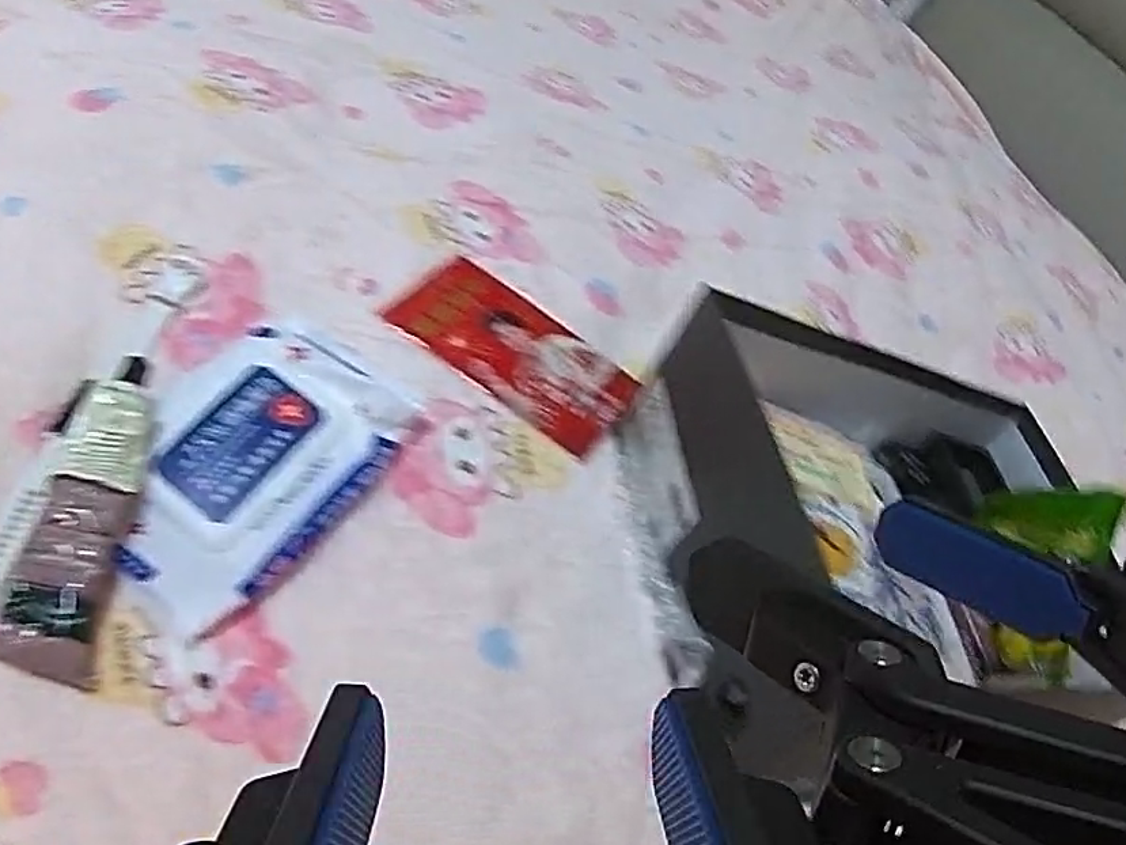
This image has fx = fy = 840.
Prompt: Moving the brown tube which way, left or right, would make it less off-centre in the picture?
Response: Right

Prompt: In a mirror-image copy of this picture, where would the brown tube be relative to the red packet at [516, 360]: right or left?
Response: Right

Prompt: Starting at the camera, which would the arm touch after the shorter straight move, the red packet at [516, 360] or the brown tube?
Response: The brown tube

